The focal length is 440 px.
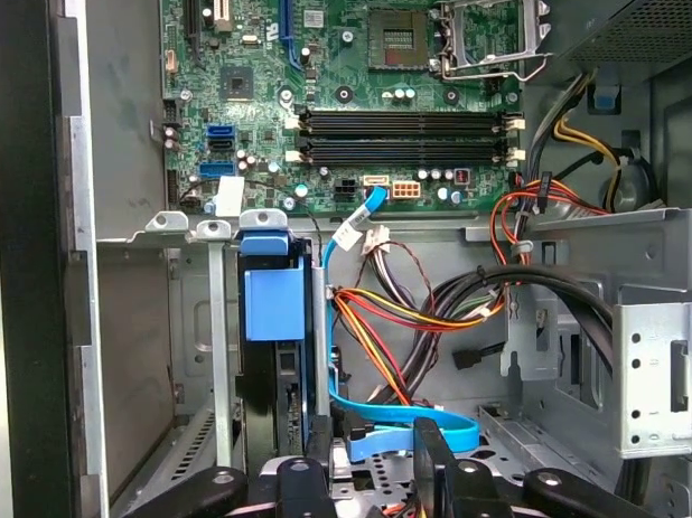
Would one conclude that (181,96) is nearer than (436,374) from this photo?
Yes

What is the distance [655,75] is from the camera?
0.327 m

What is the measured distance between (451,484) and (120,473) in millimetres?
167

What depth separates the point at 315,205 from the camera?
1.000ft

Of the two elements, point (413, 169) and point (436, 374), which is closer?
point (413, 169)

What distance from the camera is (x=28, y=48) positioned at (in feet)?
0.457

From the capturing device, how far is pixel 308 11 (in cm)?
30.3

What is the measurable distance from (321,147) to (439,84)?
0.095 metres

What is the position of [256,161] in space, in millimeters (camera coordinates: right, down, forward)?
(-60, -66, 300)

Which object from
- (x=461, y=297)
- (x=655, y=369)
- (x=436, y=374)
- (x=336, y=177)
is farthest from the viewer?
(x=436, y=374)

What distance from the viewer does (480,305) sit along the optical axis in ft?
0.916

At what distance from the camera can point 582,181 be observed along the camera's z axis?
33.1cm

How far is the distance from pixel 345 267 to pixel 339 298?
0.044 meters

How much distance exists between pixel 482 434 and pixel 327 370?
17.5cm

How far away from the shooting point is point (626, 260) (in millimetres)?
212

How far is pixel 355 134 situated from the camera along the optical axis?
0.302 meters

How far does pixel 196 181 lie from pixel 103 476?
7.66 inches

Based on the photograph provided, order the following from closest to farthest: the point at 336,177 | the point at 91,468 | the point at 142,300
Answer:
the point at 91,468 → the point at 142,300 → the point at 336,177

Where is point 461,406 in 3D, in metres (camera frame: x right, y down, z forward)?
(0.088, 0.112, 0.332)

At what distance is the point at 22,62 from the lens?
13.9 cm

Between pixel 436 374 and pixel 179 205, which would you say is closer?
pixel 179 205

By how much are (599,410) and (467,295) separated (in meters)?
0.095

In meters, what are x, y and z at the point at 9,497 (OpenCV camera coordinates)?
(-0.110, 0.078, 0.142)
